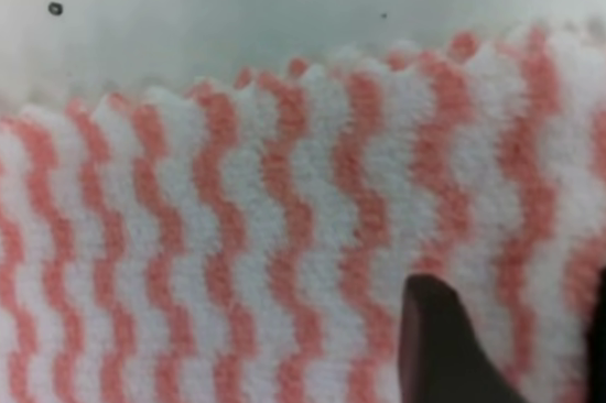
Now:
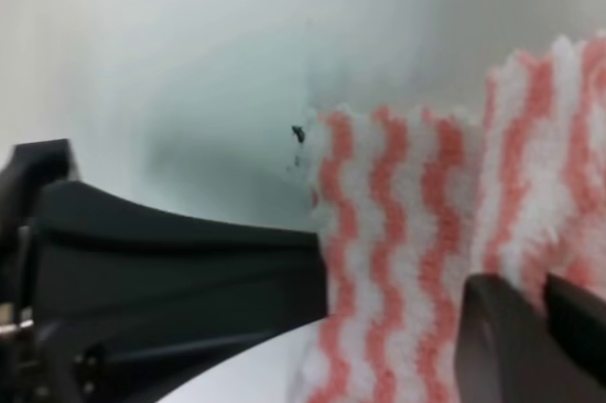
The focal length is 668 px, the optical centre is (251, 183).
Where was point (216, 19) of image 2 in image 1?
out of view
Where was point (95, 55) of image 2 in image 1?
out of view
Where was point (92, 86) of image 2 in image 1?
out of view
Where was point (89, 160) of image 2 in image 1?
out of view
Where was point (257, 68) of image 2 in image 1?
out of view
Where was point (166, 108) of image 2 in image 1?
out of view
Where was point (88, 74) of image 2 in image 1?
out of view
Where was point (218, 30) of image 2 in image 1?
out of view
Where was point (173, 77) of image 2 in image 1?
out of view
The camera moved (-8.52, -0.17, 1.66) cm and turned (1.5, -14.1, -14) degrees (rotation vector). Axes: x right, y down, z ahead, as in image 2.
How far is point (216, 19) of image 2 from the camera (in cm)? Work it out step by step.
Same point in image 1: out of view, so can't triangulate
Depth ≈ 20.8 cm
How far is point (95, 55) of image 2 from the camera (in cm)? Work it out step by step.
Same point in image 1: out of view, so can't triangulate
Depth ≈ 25.0 cm
